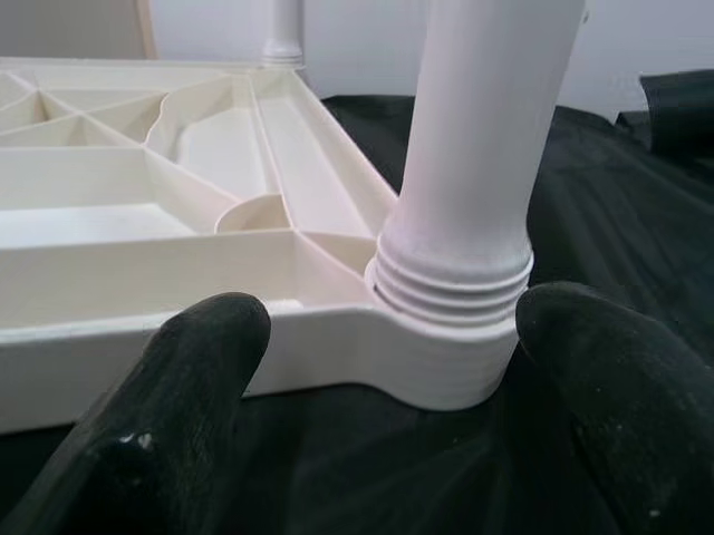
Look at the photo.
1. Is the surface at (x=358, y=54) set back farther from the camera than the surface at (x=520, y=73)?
yes
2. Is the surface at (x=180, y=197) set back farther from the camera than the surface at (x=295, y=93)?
no
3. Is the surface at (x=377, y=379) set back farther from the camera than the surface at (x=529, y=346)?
yes
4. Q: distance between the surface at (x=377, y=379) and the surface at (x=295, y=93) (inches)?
15.4
